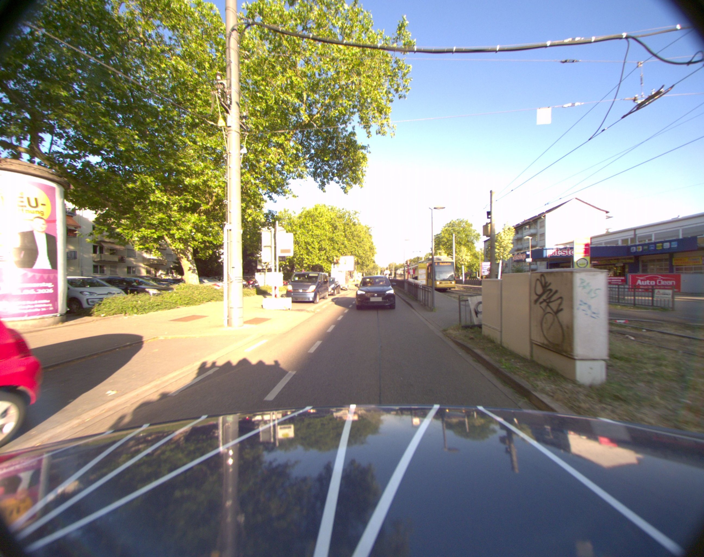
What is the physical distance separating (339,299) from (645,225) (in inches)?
1824

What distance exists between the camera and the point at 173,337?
654 cm

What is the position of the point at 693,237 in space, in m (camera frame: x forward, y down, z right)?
(28.13, -4.96, 38.66)

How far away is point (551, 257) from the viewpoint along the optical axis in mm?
44179

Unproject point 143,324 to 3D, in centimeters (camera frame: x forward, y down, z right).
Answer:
(806, 139, -683)

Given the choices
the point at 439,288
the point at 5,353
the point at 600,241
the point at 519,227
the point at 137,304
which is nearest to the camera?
the point at 5,353

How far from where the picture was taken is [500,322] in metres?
4.69

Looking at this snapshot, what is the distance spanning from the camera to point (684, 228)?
100ft

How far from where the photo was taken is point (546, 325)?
3403 mm

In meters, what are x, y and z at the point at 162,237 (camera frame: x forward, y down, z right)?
(11.19, -1.99, -8.66)

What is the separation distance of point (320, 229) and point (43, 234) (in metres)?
36.6

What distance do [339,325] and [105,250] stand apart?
149ft

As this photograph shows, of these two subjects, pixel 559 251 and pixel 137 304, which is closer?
pixel 137 304

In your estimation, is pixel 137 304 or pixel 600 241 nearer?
pixel 137 304

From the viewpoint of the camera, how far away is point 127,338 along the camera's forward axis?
6.31m

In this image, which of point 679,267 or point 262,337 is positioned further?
point 679,267

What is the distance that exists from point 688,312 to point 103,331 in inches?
793

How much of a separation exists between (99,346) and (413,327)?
798 cm

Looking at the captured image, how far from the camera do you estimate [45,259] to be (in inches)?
251

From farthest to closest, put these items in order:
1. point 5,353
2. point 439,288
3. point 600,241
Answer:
point 600,241
point 439,288
point 5,353

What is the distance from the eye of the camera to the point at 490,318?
16.9 feet

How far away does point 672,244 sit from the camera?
99.2 feet

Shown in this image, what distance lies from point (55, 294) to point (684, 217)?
54.9m
